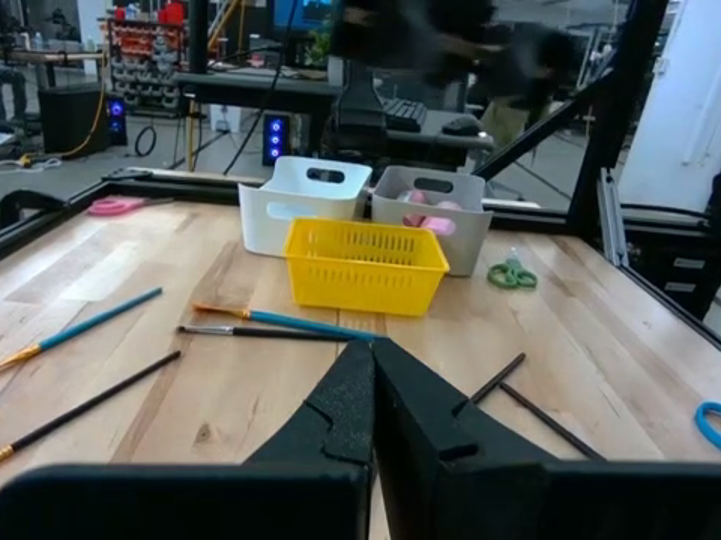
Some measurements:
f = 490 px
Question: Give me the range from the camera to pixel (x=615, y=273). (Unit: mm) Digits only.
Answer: 631

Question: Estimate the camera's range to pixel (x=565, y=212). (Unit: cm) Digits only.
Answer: 77.7

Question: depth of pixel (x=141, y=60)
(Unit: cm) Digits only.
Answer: 402.5

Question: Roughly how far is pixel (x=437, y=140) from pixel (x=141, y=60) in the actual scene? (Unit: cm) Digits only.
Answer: 387.9

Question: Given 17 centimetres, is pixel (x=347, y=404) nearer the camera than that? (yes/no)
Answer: yes

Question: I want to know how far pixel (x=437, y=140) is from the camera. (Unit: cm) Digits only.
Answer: 109.2

